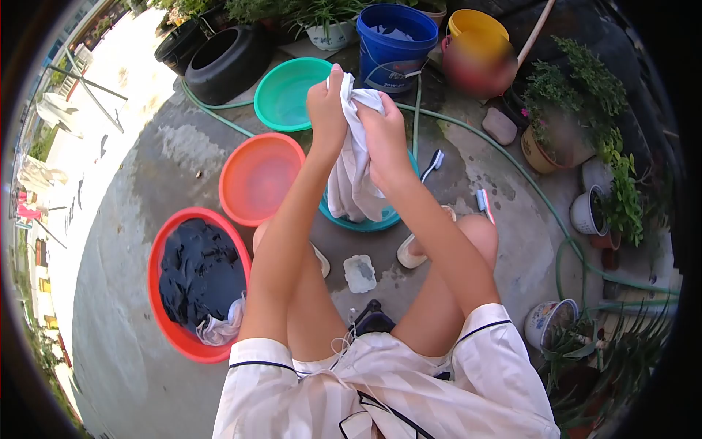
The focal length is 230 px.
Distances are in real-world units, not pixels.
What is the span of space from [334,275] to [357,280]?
3.32 inches

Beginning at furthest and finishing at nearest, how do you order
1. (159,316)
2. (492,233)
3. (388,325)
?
(159,316) > (388,325) > (492,233)

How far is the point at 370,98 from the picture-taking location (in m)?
0.23

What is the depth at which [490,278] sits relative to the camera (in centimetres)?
24.9

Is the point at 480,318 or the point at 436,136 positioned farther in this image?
the point at 436,136

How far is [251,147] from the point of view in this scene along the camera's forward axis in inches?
30.51

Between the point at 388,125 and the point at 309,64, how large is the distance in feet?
2.79

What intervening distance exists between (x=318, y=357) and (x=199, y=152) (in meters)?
1.12

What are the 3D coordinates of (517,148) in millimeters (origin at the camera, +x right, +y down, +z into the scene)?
(815, -331, 811)

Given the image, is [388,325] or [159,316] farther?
[159,316]

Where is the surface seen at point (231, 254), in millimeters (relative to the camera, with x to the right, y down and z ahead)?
(-384, 125, 673)

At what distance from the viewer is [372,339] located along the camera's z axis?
45.3 cm

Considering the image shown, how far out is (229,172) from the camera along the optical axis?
77.4 cm

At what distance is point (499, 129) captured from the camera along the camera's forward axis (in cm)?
80.1

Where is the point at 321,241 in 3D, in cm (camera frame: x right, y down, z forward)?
(-8.9, 8.6, 79.3)

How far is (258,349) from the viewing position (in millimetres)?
199

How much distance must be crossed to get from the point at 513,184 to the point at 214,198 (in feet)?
4.39

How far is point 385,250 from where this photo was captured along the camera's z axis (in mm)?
760

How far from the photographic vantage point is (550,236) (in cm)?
70.0

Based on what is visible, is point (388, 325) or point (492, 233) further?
point (388, 325)

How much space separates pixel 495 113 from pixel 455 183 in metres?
0.47

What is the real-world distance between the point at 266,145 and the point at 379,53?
54.5cm

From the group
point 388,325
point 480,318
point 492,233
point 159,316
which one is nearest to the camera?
point 480,318
